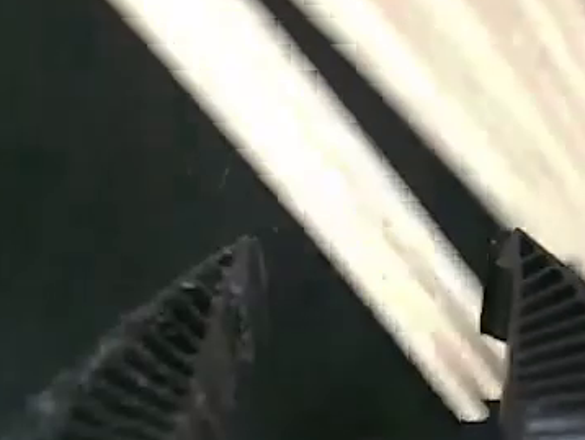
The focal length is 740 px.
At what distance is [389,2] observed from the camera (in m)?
0.148

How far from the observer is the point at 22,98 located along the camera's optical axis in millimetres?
137

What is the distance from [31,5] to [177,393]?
0.254ft

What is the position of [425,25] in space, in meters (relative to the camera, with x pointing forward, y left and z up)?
(0.151, -0.028, 0.040)

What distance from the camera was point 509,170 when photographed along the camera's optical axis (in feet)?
0.536

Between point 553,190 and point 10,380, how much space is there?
0.121m

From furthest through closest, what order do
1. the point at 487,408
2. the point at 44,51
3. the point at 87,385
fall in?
1. the point at 487,408
2. the point at 44,51
3. the point at 87,385

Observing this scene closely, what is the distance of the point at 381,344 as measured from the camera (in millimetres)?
167

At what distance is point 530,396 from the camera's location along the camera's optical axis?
3.63 inches

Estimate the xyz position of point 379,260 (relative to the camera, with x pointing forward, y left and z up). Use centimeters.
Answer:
(16.2, -1.9, -0.9)

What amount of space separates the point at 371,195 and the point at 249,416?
2.14 inches

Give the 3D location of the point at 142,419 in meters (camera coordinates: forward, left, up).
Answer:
(0.095, 0.018, -0.024)

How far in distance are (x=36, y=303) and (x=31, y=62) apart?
0.046 meters

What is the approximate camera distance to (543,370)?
0.096 m

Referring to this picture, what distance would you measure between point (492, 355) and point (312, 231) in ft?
0.177

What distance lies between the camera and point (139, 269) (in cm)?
15.0

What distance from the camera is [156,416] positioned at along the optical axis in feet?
0.313

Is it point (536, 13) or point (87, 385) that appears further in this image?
point (536, 13)

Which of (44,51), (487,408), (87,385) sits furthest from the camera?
(487,408)

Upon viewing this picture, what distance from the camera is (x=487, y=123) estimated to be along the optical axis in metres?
0.159

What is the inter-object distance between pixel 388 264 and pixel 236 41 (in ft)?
0.190

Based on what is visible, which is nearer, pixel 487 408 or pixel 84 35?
pixel 84 35

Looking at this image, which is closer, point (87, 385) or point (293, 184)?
point (87, 385)
